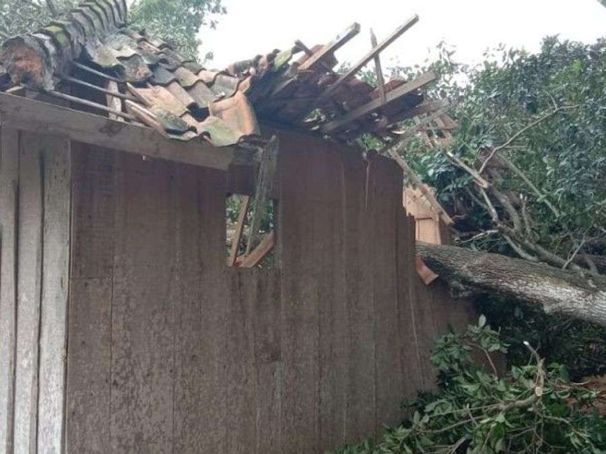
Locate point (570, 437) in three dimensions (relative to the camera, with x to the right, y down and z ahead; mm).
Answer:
(1702, 1340, 4793)

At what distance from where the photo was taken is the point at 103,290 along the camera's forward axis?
4.16 m

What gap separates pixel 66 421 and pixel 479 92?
5581 mm

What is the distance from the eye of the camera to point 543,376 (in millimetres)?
5015

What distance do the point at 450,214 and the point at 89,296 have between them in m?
5.12

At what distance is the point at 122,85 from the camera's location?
176 inches

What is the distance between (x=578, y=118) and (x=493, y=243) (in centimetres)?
214

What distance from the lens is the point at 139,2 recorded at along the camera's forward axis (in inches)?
592

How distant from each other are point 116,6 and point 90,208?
7.33 ft

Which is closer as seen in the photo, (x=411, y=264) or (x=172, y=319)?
(x=172, y=319)

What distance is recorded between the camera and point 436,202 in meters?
8.19

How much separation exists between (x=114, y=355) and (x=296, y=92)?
2.02 meters

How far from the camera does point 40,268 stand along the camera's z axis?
13.6 ft

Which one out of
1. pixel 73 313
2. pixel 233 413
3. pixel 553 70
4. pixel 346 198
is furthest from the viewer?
pixel 553 70

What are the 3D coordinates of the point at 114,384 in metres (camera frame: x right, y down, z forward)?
(-1.06, 0.89, 4.21)

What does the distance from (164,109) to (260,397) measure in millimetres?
2174

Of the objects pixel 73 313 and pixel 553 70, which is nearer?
pixel 73 313

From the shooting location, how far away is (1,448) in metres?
4.25

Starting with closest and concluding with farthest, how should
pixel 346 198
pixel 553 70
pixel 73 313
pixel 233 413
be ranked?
pixel 73 313
pixel 233 413
pixel 346 198
pixel 553 70

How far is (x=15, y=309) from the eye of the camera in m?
4.27

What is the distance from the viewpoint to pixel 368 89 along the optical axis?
202 inches

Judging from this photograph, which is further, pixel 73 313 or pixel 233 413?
pixel 233 413

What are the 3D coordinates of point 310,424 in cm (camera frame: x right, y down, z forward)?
(6, 146, 556)
